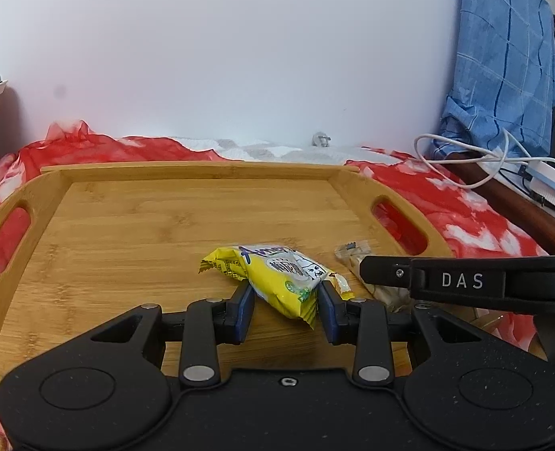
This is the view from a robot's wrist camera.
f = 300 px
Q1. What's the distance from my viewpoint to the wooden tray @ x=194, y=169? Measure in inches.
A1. ~12.1 inches

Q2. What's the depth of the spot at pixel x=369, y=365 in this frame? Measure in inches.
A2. ~2.5 inches

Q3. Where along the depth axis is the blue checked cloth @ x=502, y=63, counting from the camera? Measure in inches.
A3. ~19.9 inches

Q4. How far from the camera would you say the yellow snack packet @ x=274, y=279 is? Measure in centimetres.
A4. ~14.4 centimetres

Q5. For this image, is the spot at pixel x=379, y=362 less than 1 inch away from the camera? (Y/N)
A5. N

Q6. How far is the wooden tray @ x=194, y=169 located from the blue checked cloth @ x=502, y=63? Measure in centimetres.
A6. ~76.5 centimetres

